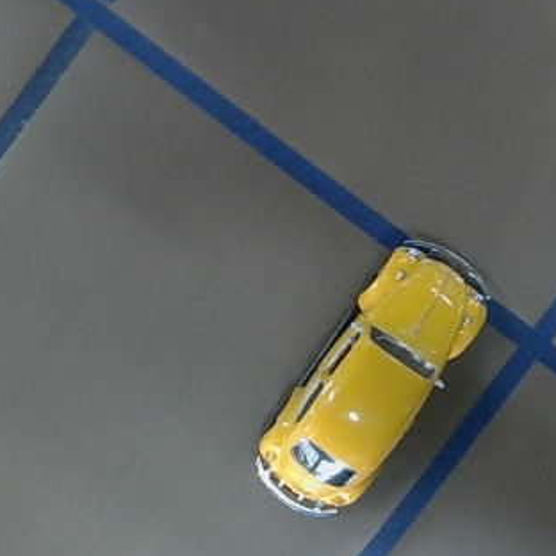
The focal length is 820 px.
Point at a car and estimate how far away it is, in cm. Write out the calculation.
Position in the image: (417, 316)
Endpoints: (286, 503), (460, 256)
Span in pixels = √((460 - 286)² + (503 - 256)²) = 302 px
True span ≈ 13.3 cm
Depth = focal length · true span / span in pixels = 820 · 13.3 / 302 = 36.1 cm
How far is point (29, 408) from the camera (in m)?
0.366
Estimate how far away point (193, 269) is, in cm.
36.3
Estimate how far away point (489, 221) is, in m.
0.361
